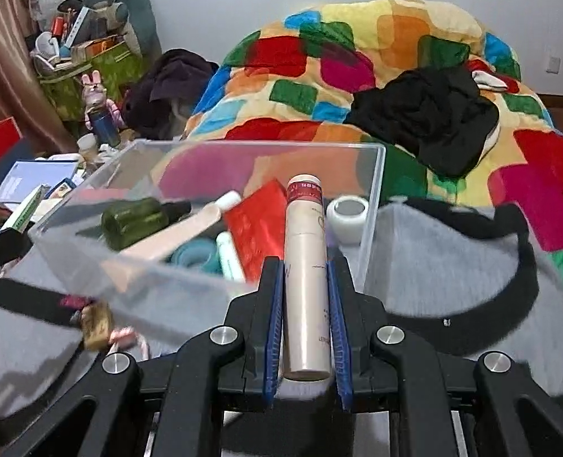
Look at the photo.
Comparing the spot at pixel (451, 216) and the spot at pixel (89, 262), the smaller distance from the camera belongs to the spot at pixel (89, 262).
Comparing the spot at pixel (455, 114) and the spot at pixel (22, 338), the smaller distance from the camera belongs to the spot at pixel (22, 338).
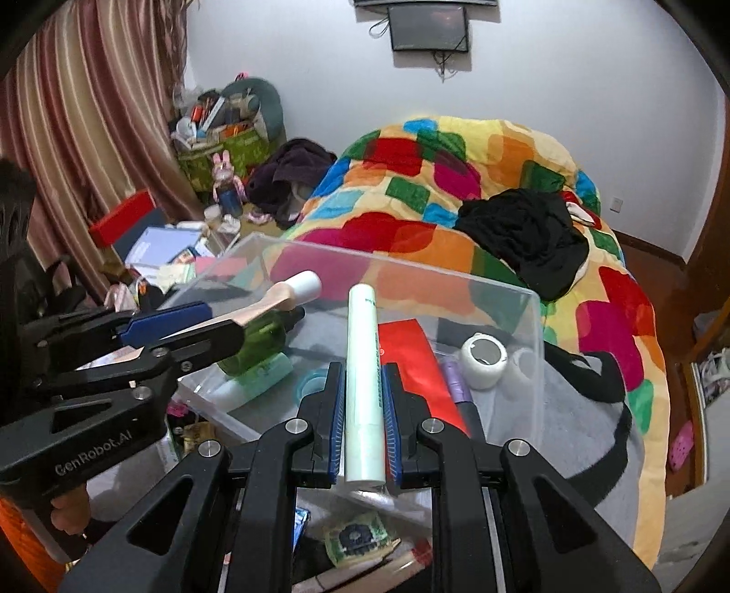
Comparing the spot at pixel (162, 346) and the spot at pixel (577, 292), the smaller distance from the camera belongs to the spot at pixel (162, 346).
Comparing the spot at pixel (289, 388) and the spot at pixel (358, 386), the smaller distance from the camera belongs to the spot at pixel (358, 386).
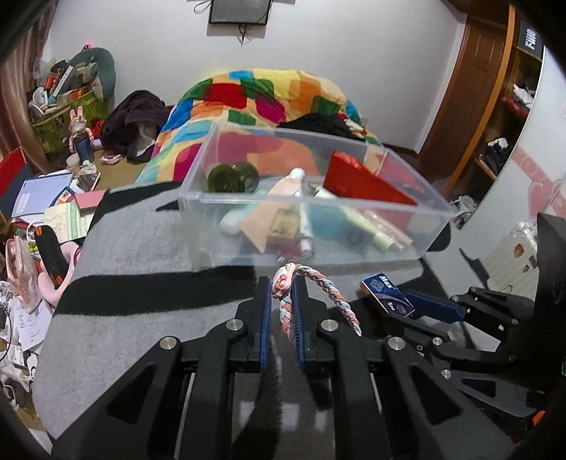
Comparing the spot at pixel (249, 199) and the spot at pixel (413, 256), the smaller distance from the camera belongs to the spot at pixel (249, 199).
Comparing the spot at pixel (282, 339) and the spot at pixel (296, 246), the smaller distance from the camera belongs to the spot at pixel (282, 339).
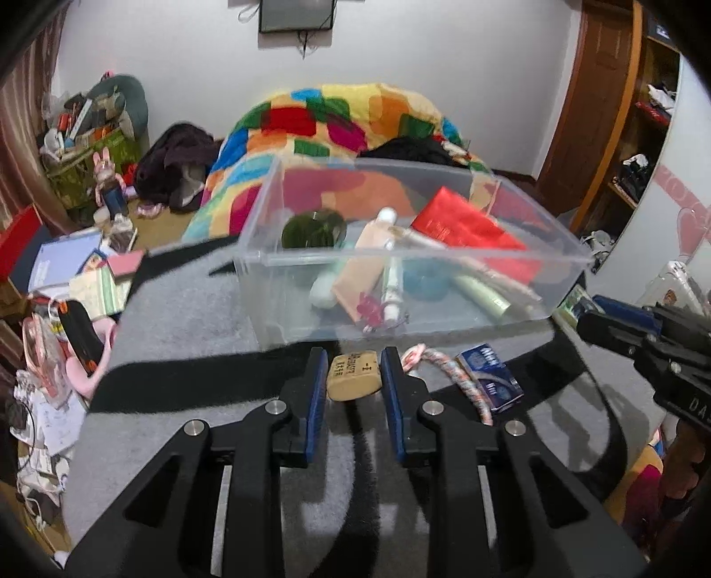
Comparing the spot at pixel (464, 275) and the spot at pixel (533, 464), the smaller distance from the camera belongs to the spot at pixel (533, 464).
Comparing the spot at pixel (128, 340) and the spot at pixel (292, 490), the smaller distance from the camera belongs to the spot at pixel (292, 490).
